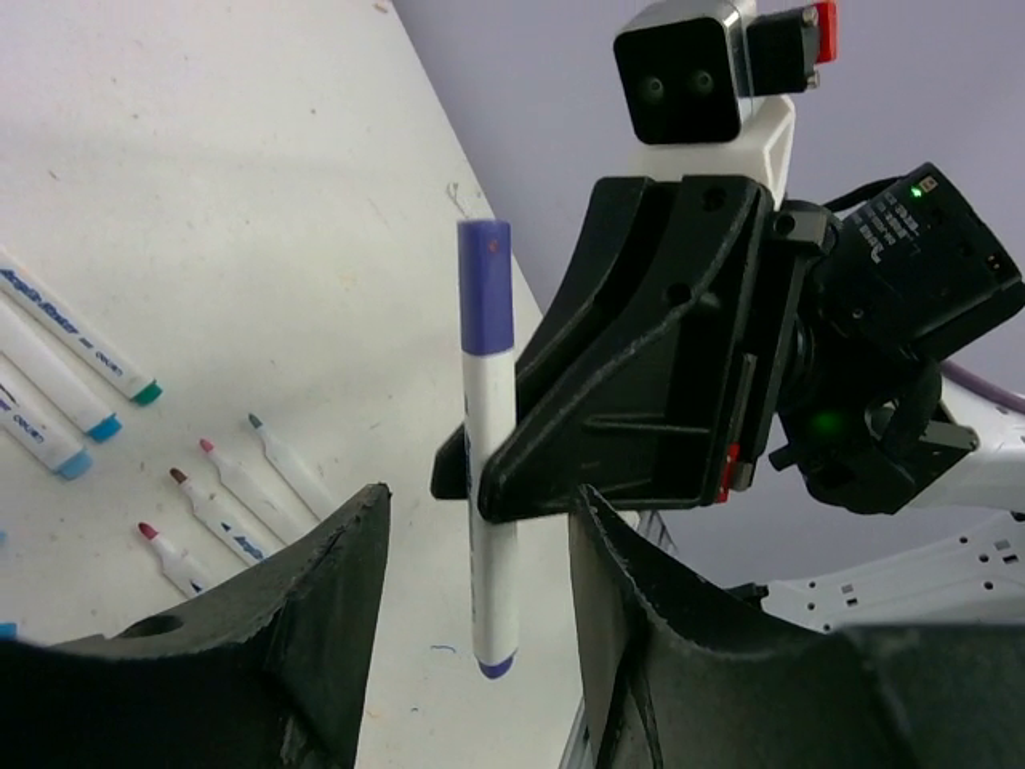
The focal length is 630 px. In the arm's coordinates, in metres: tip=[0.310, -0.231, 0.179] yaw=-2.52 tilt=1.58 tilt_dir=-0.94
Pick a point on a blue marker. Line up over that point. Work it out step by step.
Blue marker: pixel (44, 439)
Where the gripper would land: (488, 492)
Gap right in the picture ≈ -0.052 m
Gap up in the picture ≈ 0.057 m
Picture right, in the arm's axes = (cos(yaw), sin(yaw)) = (cos(-2.52), sin(-2.52)) = (-0.813, -0.582)
Picture up, in the arm's axes = (-sin(yaw), cos(yaw)) = (0.582, -0.813)
Move = gap right × picture right + gap up × picture up = -0.052 × (-0.813, -0.582) + 0.057 × (0.582, -0.813) = (0.075, -0.016) m
Goal = tip + move = (0.310, -0.231) + (0.075, -0.016) = (0.385, -0.247) m
Length of the move = √(0.075² + (-0.016)²) = 0.077 m
Lined up before moving (within 0.02 m)? 0.077 ≥ 0.02, so no
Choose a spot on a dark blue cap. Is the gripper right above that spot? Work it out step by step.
Dark blue cap: pixel (486, 244)
Where the gripper would land: (488, 492)
Gap right in the picture ≈ -0.038 m
Gap up in the picture ≈ 0.032 m
Picture right, in the arm's axes = (cos(yaw), sin(yaw)) = (cos(-2.52), sin(-2.52)) = (-0.813, -0.582)
Picture up, in the arm's axes = (-sin(yaw), cos(yaw)) = (0.582, -0.813)
Move = gap right × picture right + gap up × picture up = -0.038 × (-0.813, -0.582) + 0.032 × (0.582, -0.813) = (0.050, -0.004) m
Goal = tip + move = (0.310, -0.231) + (0.050, -0.004) = (0.360, -0.235) m
Length of the move = √(0.050² + (-0.004)²) = 0.050 m
Lined up (within 0.02 m)? 0.050 ≥ 0.02, so no
